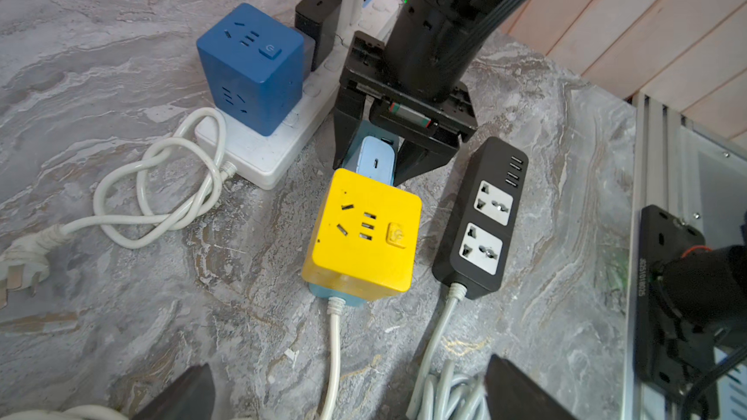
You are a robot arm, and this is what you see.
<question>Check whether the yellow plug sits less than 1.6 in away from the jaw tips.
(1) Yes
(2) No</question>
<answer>2</answer>
